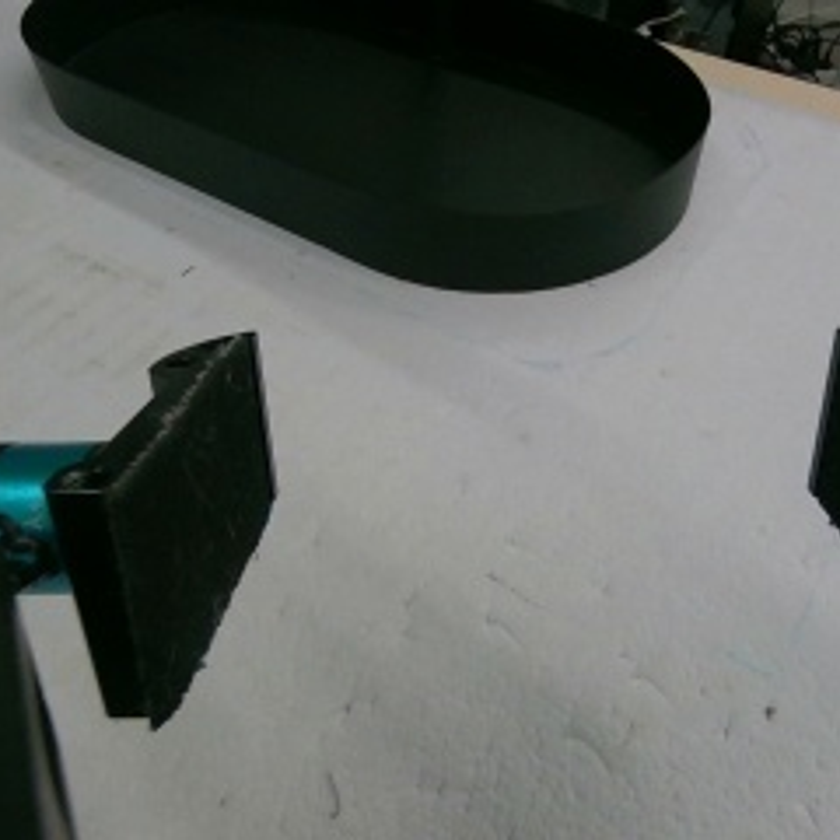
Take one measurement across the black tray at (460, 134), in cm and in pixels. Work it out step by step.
Real span ≈ 22.5 cm
Edges: (106, 145), (698, 145)
Span in pixels = 698 - 106 = 592 px
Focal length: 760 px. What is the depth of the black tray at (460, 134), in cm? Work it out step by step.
Distance = focal length * real span / span in pixels = 760 * 22.5 / 592 = 28.9 cm
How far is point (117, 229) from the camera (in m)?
0.26
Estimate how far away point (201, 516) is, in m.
0.09
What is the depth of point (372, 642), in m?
0.16
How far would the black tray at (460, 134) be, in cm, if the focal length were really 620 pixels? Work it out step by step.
Distance = focal length * real span / span in pixels = 620 * 22.5 / 592 = 23.6 cm
